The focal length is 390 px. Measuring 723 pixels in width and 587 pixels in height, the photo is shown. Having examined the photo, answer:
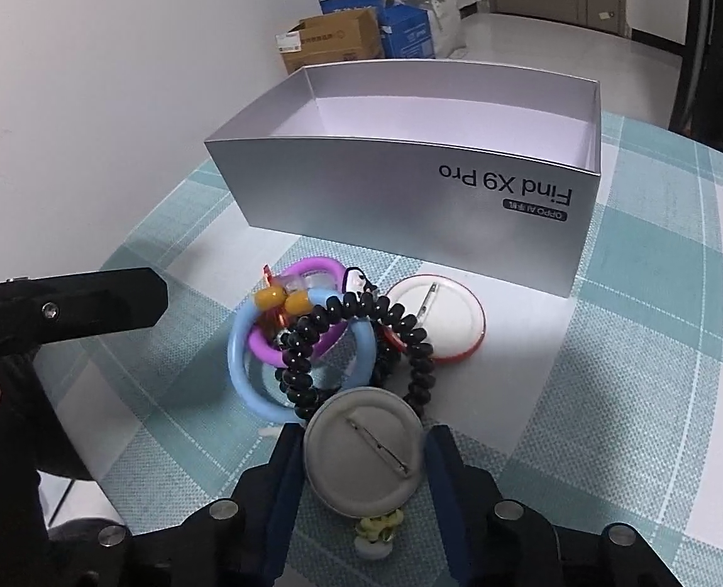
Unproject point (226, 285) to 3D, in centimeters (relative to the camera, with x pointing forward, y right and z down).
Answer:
(20.0, -7.3, -0.5)

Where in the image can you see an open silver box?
(408, 195)

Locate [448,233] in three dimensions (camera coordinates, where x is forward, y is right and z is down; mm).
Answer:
(156, 36, -25)

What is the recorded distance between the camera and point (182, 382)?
6.55 inches

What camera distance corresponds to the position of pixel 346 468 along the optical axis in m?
0.106

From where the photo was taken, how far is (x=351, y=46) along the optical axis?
0.928m

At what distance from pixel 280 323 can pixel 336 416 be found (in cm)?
5.2

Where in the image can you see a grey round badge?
[361,459]

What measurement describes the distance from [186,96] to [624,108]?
135.8 centimetres

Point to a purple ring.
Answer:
(320, 268)

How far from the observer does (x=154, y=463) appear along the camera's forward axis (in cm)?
14.2

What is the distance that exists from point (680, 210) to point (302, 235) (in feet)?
0.722

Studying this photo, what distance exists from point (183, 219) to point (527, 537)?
27.2 cm

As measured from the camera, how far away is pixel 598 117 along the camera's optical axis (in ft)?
0.438

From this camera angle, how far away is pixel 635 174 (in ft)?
0.620

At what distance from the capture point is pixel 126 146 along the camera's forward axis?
0.807 metres

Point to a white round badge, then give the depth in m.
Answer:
[437, 318], 0.155 m

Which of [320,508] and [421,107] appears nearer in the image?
[320,508]

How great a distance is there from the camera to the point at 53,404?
7.09 inches

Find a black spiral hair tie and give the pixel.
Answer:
[358,309]

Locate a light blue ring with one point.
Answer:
(242,368)

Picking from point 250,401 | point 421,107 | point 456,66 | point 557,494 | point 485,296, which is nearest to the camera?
point 557,494
